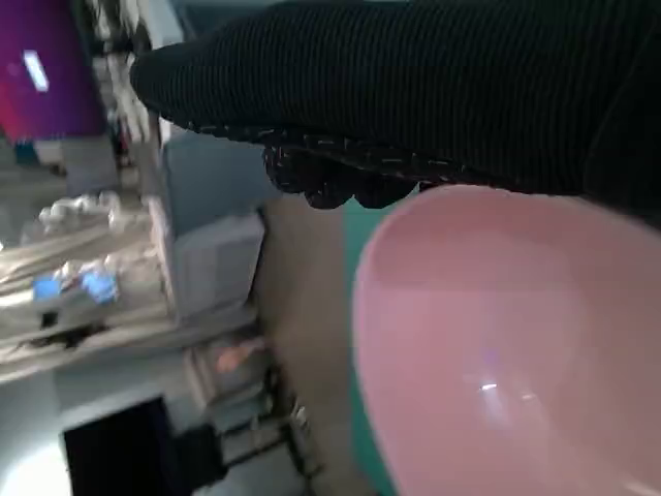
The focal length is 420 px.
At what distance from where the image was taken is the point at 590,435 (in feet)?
0.663

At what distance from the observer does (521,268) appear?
0.698 feet

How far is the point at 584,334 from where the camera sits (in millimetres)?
201

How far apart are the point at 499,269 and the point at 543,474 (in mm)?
110

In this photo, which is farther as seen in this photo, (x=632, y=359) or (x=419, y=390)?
(x=419, y=390)

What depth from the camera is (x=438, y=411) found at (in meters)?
0.254

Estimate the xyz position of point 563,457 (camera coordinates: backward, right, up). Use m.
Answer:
(-0.212, 0.120, -0.108)

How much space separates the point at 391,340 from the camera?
254mm

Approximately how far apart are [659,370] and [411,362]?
12.2 centimetres

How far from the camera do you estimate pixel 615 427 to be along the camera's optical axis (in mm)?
192

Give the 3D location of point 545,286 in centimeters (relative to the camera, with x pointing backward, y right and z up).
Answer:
(-20.9, 10.9, -2.0)

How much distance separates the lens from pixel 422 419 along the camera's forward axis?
0.253 m

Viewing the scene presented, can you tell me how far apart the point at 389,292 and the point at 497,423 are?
0.099m

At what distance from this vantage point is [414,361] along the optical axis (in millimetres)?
256

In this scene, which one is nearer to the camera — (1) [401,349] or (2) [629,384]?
(2) [629,384]

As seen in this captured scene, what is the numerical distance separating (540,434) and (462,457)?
0.047 metres

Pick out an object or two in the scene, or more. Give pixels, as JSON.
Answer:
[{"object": "glove", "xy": [413, 93]}]
